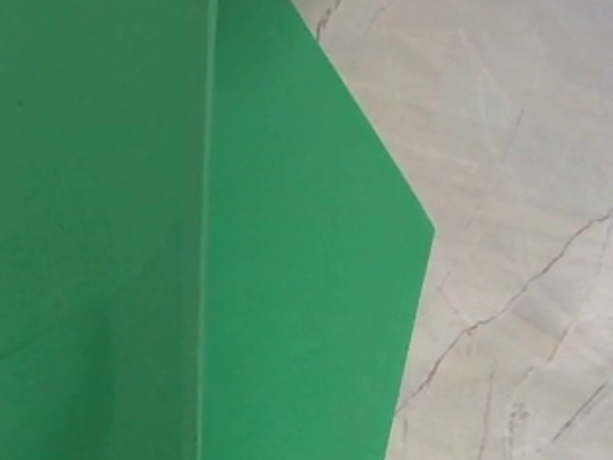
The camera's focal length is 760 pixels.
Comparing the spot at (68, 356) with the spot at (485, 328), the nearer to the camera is the spot at (68, 356).
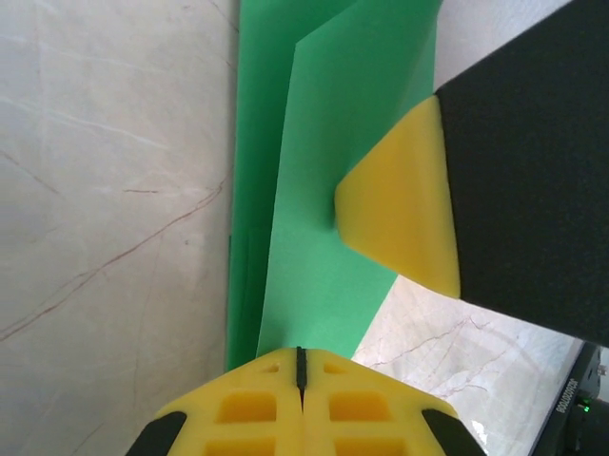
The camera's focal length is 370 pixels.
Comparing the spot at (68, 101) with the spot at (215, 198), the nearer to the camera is the spot at (68, 101).
